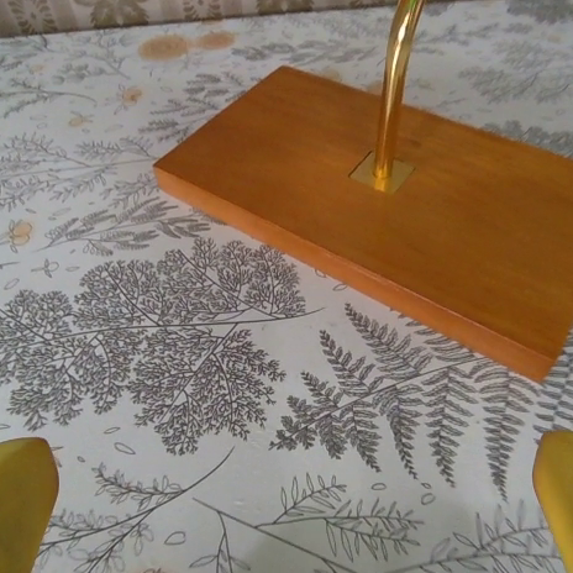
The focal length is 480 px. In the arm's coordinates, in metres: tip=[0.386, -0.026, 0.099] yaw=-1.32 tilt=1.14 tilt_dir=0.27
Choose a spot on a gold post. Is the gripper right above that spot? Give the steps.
Gold post: at (395, 67)
Going straight down, the gripper lands at: (308, 550)
Error right in the picture: about 0.044 m
Error up in the picture: about 0.161 m
Picture right, in the arm's axes = (cos(yaw), sin(yaw)) = (cos(-1.32), sin(-1.32)) = (0.248, -0.969)
Picture up, in the arm's axes = (-sin(yaw), cos(yaw)) = (0.969, 0.248)
Move = error right * picture right + error up * picture up = 0.044 * (0.248, -0.969) + 0.161 * (0.969, 0.248) = (0.167, -0.003) m
Goal = tip + move = (0.386, -0.026) + (0.167, -0.003) = (0.553, -0.029) m
Length of the move = sqrt(0.167^2 + (-0.003)^2) = 0.167 m
Lined up (within 0.02 m)? 0.167 >= 0.02, so no
